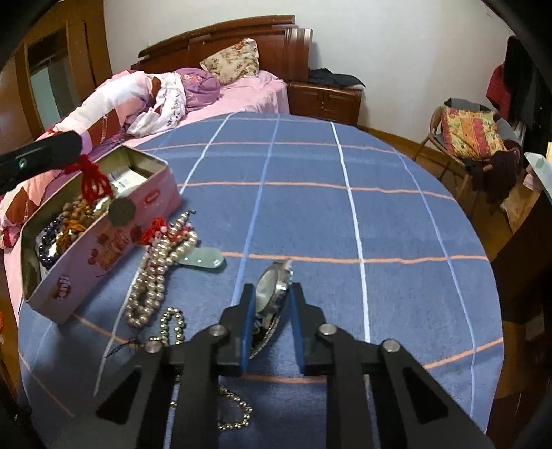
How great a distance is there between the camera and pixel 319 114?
1319 mm

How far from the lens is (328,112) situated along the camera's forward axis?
1287 mm

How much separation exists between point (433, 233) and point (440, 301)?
0.07 metres

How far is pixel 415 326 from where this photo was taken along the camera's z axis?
11.3 centimetres

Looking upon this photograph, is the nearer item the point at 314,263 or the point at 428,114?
the point at 314,263

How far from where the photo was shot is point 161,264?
0.485 feet

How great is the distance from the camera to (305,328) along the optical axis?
0.266 feet

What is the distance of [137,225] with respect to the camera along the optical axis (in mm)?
168

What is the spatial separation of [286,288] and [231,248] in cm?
6.8

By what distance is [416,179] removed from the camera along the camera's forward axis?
21.1 cm

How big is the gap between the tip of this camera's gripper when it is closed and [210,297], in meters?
0.05

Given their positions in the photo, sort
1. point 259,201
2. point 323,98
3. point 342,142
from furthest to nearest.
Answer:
point 323,98 > point 342,142 > point 259,201

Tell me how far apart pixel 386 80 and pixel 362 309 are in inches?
76.54

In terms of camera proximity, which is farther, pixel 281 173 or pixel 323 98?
pixel 323 98

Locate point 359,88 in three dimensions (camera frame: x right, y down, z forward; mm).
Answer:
(666, -1085, 1172)

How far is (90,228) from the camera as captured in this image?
0.412 ft

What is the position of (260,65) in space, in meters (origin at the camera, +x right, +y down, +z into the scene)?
(-0.066, -1.326, 1.251)

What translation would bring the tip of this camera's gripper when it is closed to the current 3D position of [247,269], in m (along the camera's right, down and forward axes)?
(-0.017, -0.012, 0.027)

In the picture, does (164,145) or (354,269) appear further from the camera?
(164,145)

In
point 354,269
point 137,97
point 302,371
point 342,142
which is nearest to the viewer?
point 302,371

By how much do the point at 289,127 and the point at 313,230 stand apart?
209mm

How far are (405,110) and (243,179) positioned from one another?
1.94 meters

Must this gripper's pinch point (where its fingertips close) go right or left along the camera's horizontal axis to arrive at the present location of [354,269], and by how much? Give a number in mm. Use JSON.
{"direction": "right", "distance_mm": 64}

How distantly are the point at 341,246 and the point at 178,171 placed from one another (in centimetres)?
21.3

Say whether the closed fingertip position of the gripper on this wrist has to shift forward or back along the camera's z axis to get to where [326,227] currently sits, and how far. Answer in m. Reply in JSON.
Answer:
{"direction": "forward", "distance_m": 0.049}

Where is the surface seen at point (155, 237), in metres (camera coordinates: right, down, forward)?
(-0.099, 0.001, 0.165)

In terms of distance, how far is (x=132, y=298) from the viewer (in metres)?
0.13
